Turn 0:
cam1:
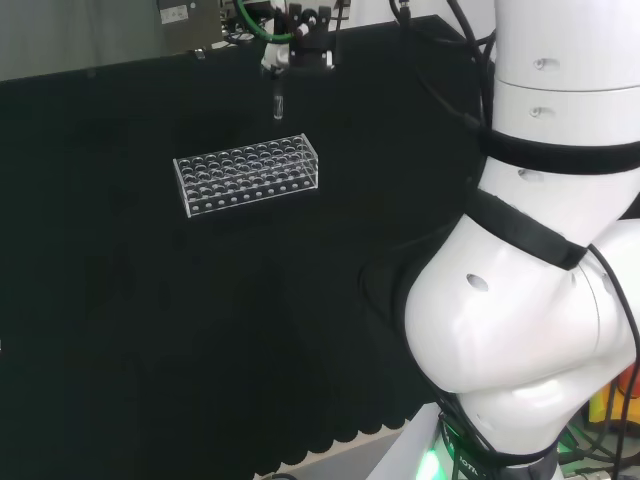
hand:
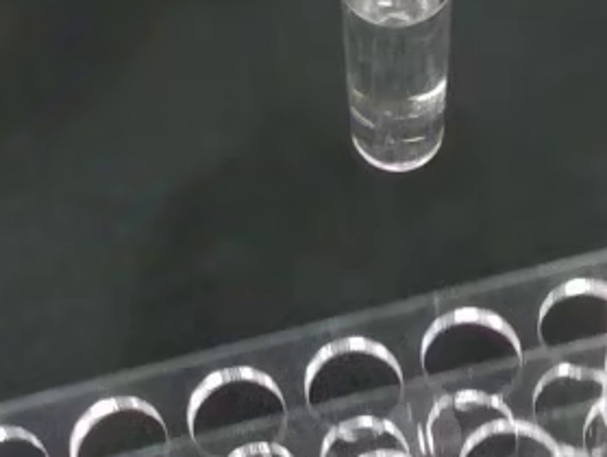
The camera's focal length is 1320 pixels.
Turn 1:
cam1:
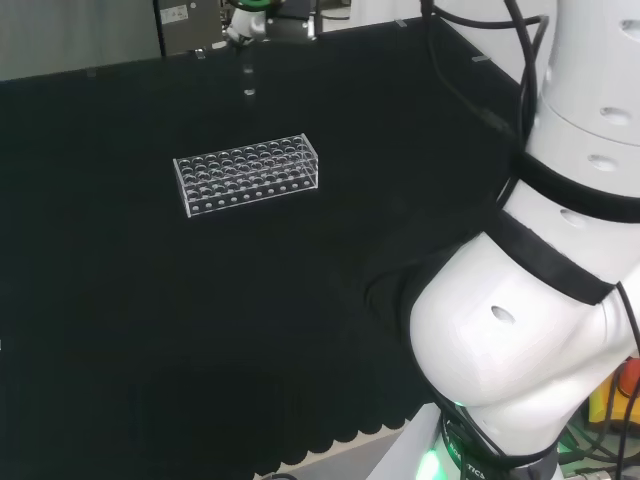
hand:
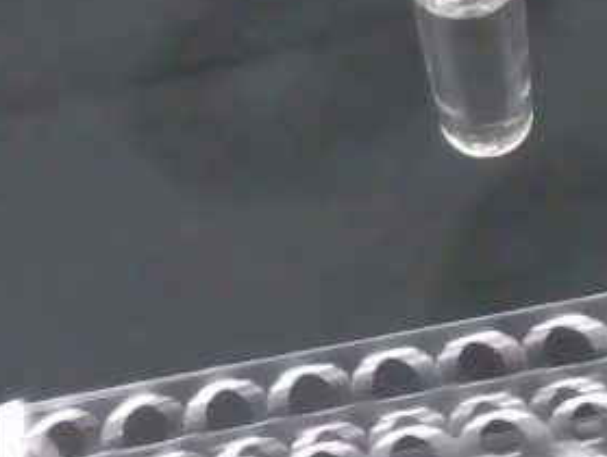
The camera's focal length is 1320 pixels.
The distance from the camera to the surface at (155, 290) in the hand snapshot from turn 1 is 48.6 centimeters.
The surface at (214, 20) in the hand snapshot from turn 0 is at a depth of 41.6 centimeters.
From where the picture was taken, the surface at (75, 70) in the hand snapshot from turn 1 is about 56.4 centimeters away.
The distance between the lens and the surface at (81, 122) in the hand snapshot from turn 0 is 39.9 centimeters.
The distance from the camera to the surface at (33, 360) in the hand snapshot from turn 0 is 35.5 centimeters.
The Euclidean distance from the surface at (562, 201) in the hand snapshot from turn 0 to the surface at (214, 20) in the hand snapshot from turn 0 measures 12.5 centimeters.
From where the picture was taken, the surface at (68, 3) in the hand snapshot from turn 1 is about 59.1 centimeters away.
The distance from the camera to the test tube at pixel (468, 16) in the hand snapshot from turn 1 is 41.6 centimeters.
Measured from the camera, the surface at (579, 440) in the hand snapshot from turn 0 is 31.9 centimeters away.
